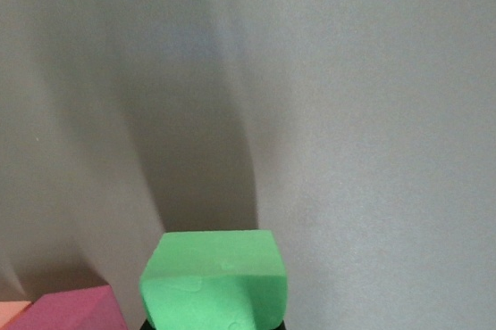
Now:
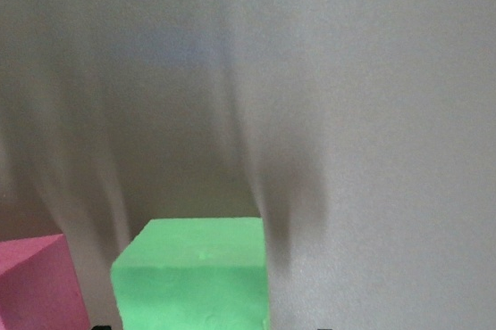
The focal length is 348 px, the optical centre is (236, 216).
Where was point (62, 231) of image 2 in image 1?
[108, 283]
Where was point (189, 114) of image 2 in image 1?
[188, 201]
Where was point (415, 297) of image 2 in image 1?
[372, 318]
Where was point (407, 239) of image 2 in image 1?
[361, 278]
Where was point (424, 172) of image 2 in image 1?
[369, 230]
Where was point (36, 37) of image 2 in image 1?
[77, 158]
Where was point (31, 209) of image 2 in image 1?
[85, 269]
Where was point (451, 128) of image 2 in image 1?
[386, 198]
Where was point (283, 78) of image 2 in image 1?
[254, 173]
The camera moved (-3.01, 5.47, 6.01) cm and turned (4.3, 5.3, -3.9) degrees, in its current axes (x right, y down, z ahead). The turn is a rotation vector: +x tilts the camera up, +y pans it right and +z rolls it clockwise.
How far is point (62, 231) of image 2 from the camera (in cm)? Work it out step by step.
Same point in image 1: (108, 283)
Lens distortion: small
With the camera's turn undone = (108, 283) rotated by (-4.3, -5.3, 3.9) degrees = (62, 303)
Shift in y = 303 - 231 = 72 px
Pixels from centre = 303 - 216 = 87 px
Depth = (focal length * move down - pixels from centre * move ahead) / shift = (348 * 5.47 - 87 * 6.01) / 72 = (1903.56 - 522.87) / 72 = 1380.69 / 72 = 19.2 cm
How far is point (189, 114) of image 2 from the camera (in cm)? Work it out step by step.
Same point in image 1: (188, 201)
Lens distortion: small
With the camera's turn undone = (188, 201) rotated by (-4.3, -5.3, 3.9) degrees = (155, 223)
Shift in y = 223 - 114 = 109 px
Pixels from centre = 223 - 216 = 7 px
Depth = (focal length * move down - pixels from centre * move ahead) / shift = (348 * 5.47 - 7 * 6.01) / 109 = (1903.56 - 42.07) / 109 = 1861.49 / 109 = 17.1 cm
